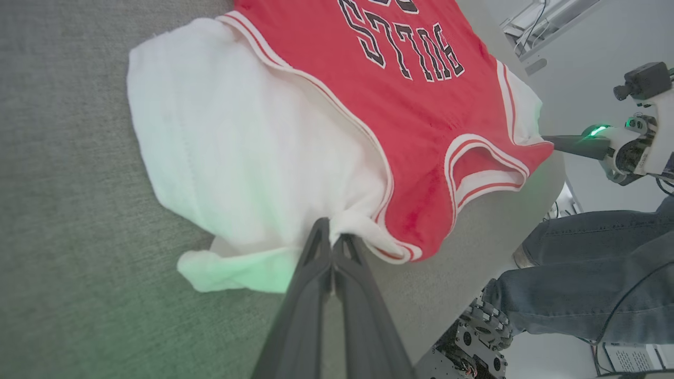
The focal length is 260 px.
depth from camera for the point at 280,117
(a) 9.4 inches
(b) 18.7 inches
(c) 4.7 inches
(c)
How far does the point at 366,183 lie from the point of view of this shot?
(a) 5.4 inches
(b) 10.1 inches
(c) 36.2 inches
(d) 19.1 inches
(a)
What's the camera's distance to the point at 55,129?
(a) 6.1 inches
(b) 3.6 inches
(b)
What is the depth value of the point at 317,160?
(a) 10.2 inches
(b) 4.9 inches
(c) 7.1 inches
(b)
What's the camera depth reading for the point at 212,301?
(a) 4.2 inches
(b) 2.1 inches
(a)
